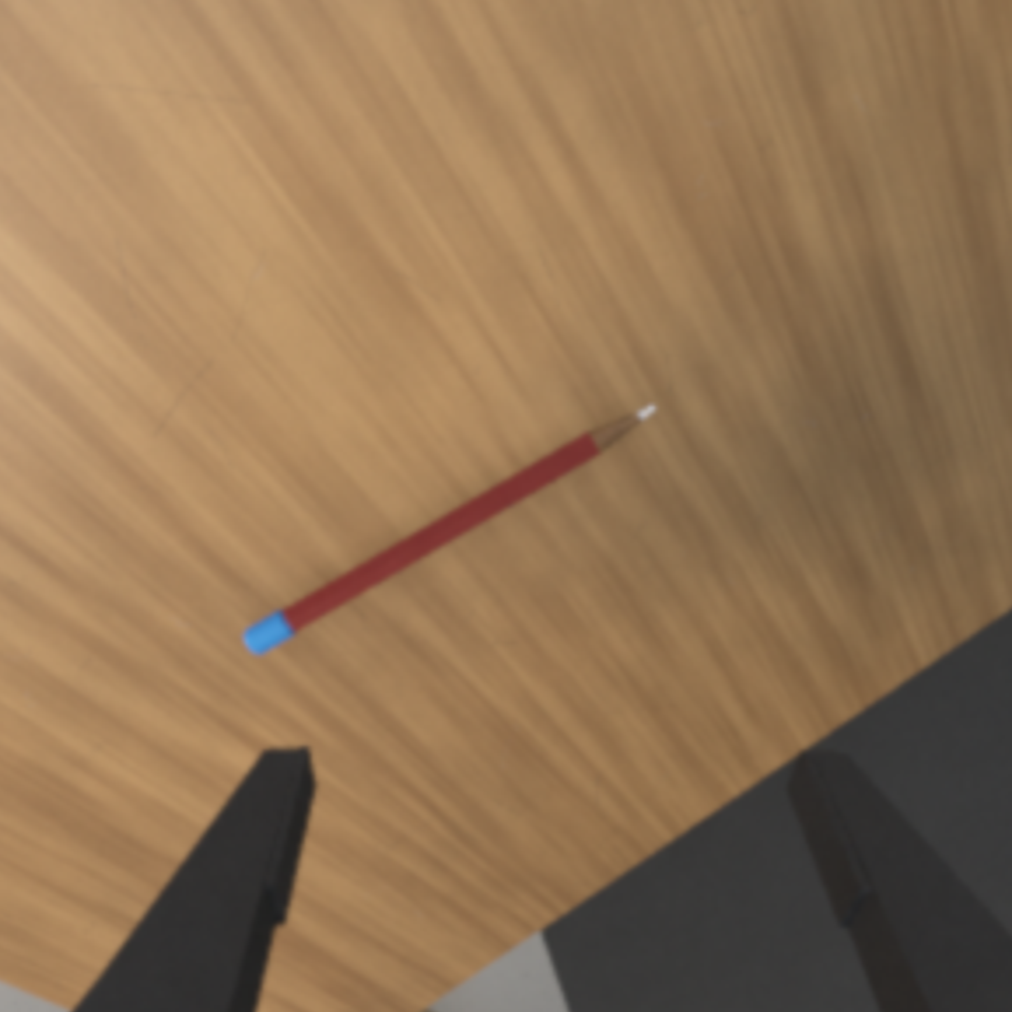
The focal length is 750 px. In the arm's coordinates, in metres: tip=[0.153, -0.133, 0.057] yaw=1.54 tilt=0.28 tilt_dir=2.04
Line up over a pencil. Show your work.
Pencil: pixel (435, 534)
Going straight down, the gripper lands at: (430, 503)
Gap right in the picture: about 0.000 m
Gap up in the picture: about -0.006 m
Picture right, in the arm's axes = (cos(yaw), sin(yaw)) = (cos(1.54), sin(1.54)) = (0.031, 1.000)
Picture up, in the arm's axes = (-sin(yaw), cos(yaw)) = (-1.000, 0.031)
Move = gap right * picture right + gap up * picture up = 0.000 * (0.031, 1.000) + (-0.006) * (-1.000, 0.031) = (0.006, 0.000) m
Goal = tip + move = (0.153, -0.133) + (0.006, 0.000) = (0.159, -0.133) m
Length of the move = sqrt(0.006^2 + 0.000^2) = 0.006 m
Lined up before the move (within 0.02 m)? 0.006 < 0.02, so yes
